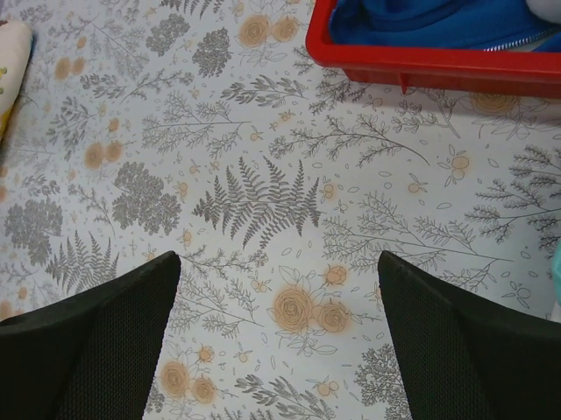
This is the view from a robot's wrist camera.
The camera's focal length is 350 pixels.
- If the gripper is at the image centre, which way, left or right, must it move in the image to reach the zipper at column 524, row 39?
- right
- Would a gripper entering from the right border of the photo reach the red tray at column 511, row 73 sooner than one entering from the left border?
- yes
